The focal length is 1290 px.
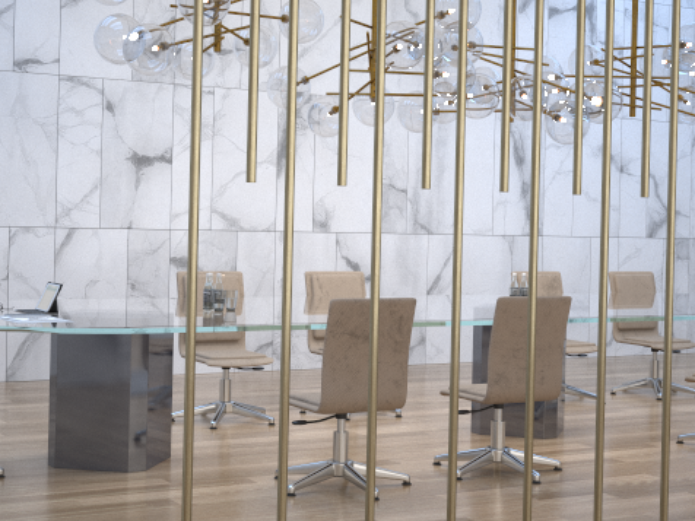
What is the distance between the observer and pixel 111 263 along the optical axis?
35.7ft

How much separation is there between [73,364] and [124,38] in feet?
5.81

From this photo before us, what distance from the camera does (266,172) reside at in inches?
454

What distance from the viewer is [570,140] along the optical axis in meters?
7.90

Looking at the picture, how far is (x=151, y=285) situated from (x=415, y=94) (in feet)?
12.9

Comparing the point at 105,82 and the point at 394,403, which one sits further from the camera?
the point at 105,82

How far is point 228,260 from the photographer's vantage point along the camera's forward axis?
449 inches

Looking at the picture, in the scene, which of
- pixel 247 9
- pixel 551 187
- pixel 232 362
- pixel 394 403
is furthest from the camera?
pixel 551 187

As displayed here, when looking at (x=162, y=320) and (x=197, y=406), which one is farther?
(x=197, y=406)

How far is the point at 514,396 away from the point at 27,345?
16.5 feet

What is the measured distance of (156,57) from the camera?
6847 mm

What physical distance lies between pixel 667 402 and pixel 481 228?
358 inches

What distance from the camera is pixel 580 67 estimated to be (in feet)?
11.3

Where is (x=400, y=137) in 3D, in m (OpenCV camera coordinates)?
(0.50, -1.16, 12.20)

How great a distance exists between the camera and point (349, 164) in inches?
470

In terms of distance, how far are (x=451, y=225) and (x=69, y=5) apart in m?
4.20

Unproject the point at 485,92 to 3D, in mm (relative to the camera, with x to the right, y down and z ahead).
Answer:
(829, -1010, 7746)

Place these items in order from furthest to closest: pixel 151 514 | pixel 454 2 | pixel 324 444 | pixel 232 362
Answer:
pixel 232 362 > pixel 324 444 > pixel 454 2 > pixel 151 514

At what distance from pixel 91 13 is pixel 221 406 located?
3.85 metres

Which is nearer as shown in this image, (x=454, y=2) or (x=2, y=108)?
(x=454, y=2)

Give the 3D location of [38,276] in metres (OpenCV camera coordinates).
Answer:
(-2.51, 0.13, 10.58)

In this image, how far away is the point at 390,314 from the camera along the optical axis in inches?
255

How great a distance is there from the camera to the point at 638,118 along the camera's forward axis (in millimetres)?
13622
